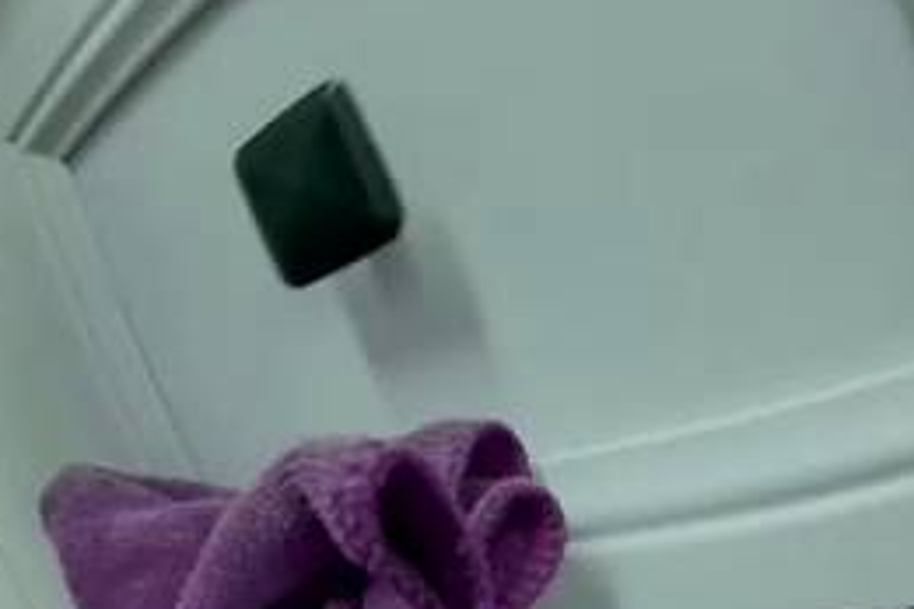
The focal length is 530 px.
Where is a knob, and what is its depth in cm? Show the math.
Location: (320, 180)
Edge pixels: (280, 115), (353, 259)
Size in pixels = √((353 - 280)² + (259 - 115)²) = 161 px
Actual size ≈ 3.0 cm
Distance = focal length · actual size / size in pixels = 530 · 3.0 / 161 = 9.9 cm
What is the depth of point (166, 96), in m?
0.114
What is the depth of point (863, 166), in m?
0.067
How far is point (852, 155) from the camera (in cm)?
6.7
